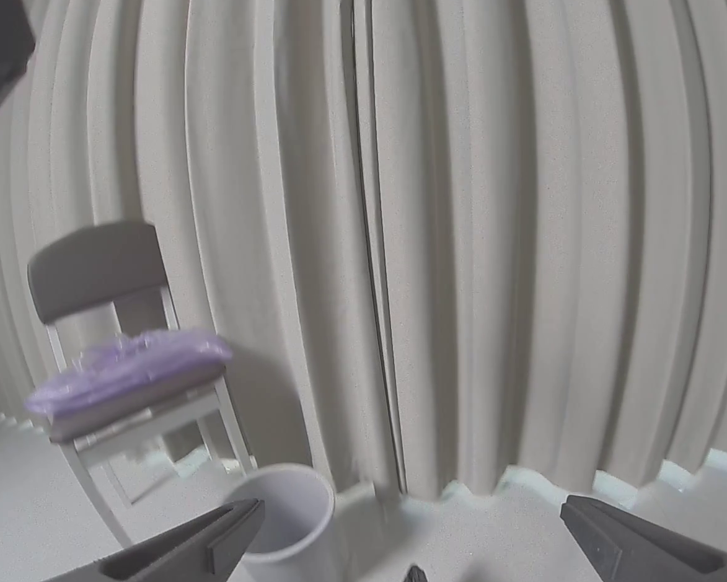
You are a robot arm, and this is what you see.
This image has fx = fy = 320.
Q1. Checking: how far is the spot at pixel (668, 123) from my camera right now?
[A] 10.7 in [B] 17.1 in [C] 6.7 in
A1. [B] 17.1 in

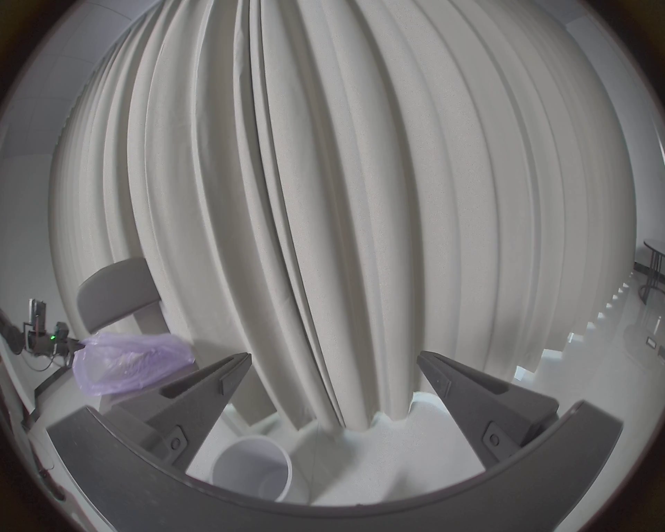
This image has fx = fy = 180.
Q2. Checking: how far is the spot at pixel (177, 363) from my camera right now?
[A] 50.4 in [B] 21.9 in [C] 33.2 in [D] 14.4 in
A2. [D] 14.4 in

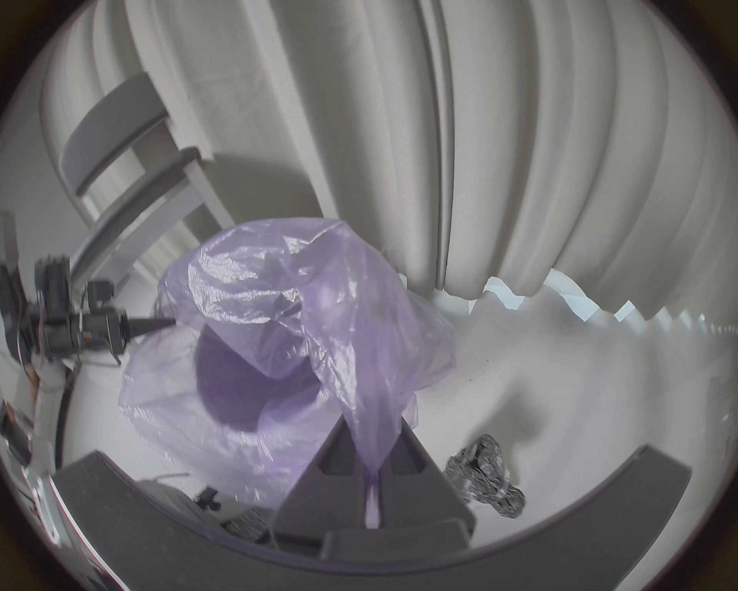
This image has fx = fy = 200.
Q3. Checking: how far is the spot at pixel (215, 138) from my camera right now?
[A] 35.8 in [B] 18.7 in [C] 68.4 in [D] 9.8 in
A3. [D] 9.8 in

